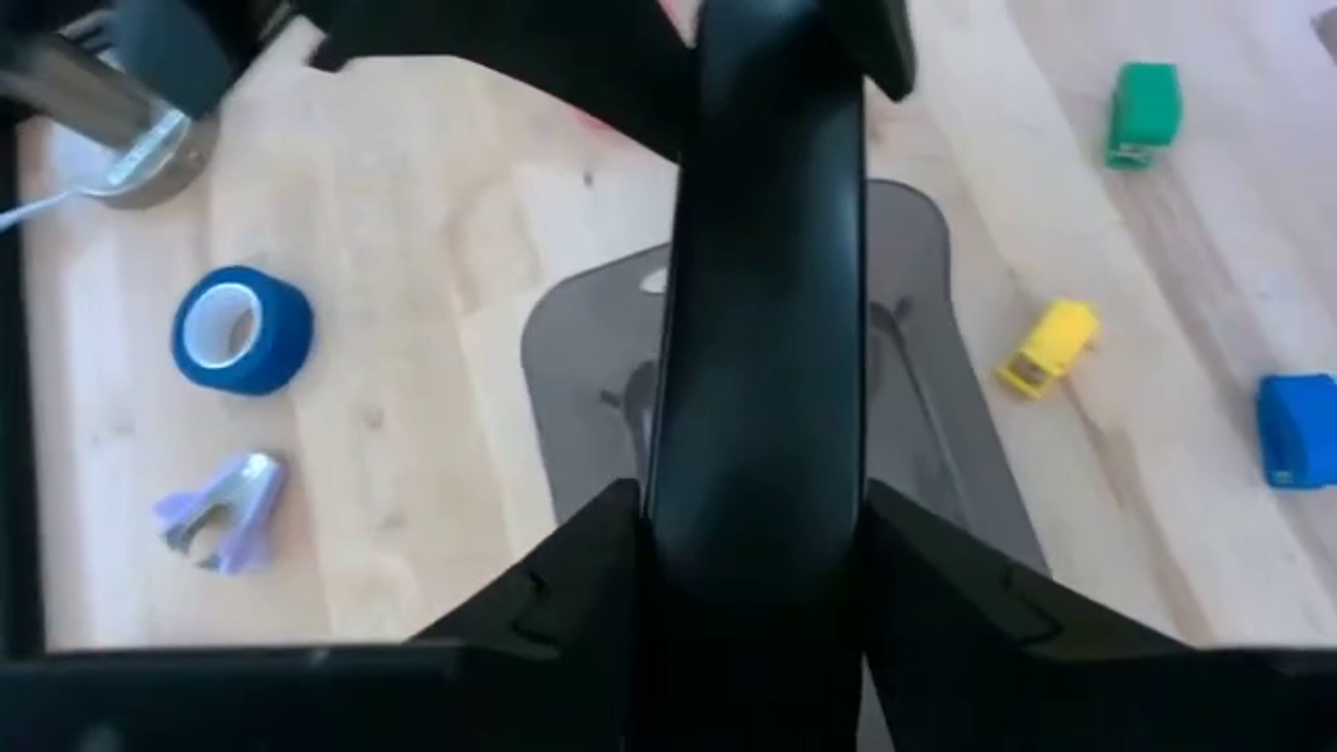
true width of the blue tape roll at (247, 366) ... 6.5 centimeters
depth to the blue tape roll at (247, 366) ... 31.7 centimeters
